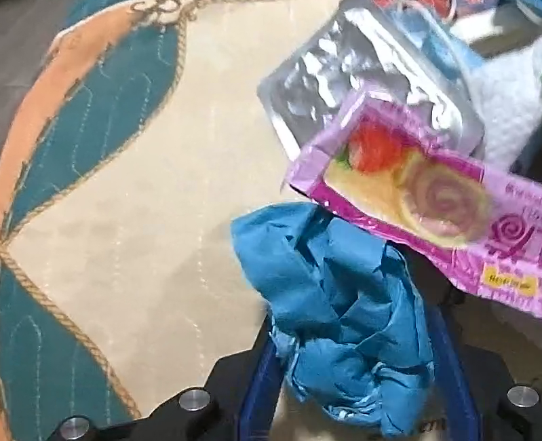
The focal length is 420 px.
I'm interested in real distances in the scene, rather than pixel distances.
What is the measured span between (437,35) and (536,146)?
0.058m

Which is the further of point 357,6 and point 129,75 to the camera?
point 129,75

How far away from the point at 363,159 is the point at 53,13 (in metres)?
0.919

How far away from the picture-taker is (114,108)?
0.671ft

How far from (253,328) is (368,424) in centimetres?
5.4

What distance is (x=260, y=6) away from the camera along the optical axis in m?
0.217

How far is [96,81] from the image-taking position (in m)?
0.217

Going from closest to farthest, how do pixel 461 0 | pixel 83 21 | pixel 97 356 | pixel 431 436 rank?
pixel 431 436, pixel 97 356, pixel 461 0, pixel 83 21

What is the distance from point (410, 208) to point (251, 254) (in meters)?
0.050

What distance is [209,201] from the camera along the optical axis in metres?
0.169

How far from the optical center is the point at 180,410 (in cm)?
7.7

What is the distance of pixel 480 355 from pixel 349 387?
0.120ft

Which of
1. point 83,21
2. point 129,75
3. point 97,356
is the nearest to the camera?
point 97,356

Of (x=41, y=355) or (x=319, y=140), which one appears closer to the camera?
(x=319, y=140)

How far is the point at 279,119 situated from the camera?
0.580 feet

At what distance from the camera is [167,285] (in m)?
0.155

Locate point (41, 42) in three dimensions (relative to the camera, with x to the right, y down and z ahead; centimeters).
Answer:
(-48.9, -34.8, 70.7)

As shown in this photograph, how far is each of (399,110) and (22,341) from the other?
0.177 meters

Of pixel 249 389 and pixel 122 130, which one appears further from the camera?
pixel 122 130

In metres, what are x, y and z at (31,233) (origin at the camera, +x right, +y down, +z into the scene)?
(-0.117, 0.006, 0.178)

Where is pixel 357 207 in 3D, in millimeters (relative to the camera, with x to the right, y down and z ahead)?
(25, -4, 121)

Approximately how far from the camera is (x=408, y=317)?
0.333ft

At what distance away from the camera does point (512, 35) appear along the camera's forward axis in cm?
16.5
